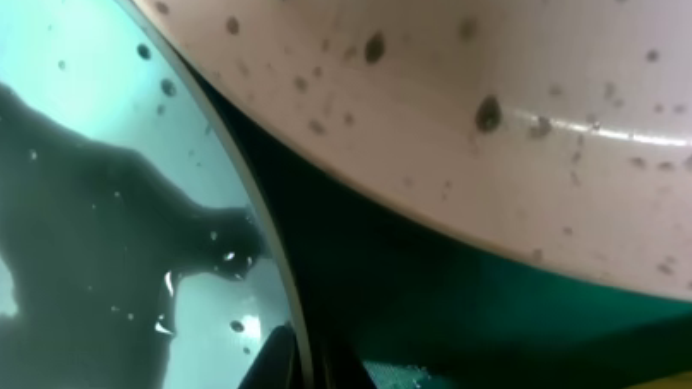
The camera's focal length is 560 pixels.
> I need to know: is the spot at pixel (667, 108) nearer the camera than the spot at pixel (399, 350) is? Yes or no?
Yes.
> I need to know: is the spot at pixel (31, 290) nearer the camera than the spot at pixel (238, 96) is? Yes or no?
No.
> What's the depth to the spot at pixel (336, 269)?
103 millimetres.
